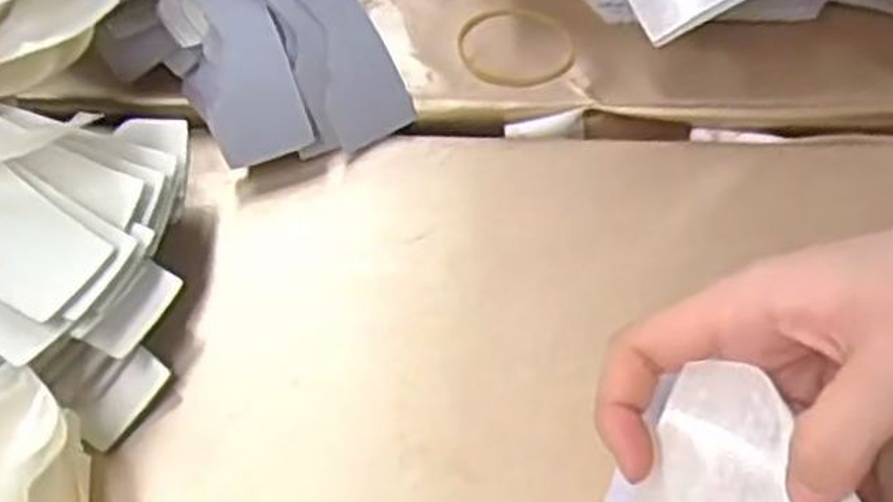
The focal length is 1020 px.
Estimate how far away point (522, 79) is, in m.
0.426
